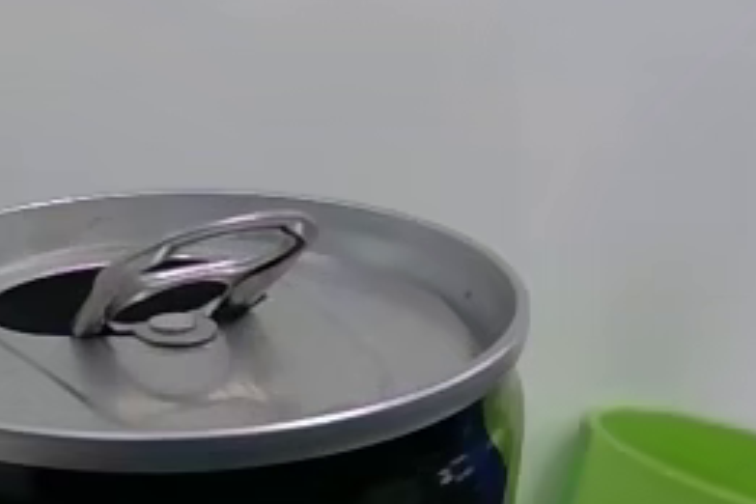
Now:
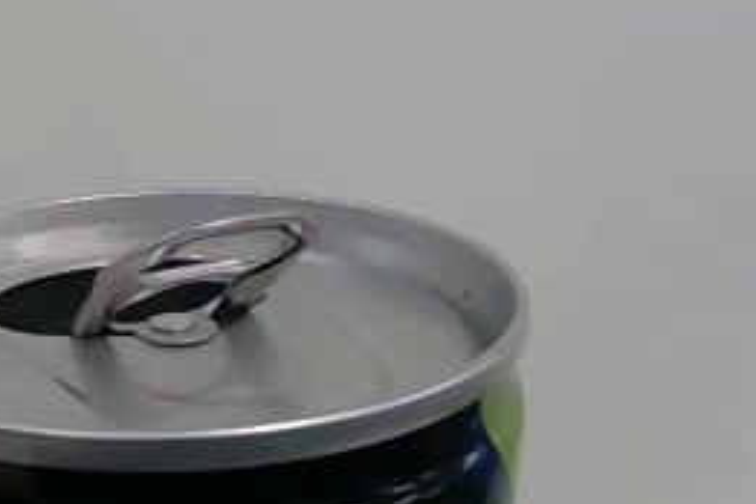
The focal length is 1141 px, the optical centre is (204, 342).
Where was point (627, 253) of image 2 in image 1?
[334, 77]
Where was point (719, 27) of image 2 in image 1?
out of view
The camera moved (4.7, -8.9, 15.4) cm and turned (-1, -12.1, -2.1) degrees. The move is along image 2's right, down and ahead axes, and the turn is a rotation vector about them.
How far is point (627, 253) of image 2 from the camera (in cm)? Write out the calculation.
Same point in image 1: (334, 77)
Lens distortion: small
With the camera's turn undone = (334, 77) rotated by (1, 12.1, 2.1) degrees = (600, 52)
Shift in y = 52 - 253 = -201 px
Pixels from centre = 52 - 342 = -290 px
Depth = (focal length * move down - pixels from centre * move ahead) / shift = (1141 * (-8.9) - (-290) * 15.4) / (-201) = (-10154.9 - (-4466)) / (-201) = -5688.9 / (-201) = 28.3 cm
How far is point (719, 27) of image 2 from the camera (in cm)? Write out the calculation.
Same point in image 1: out of view, so can't triangulate
Depth ≈ 26.9 cm
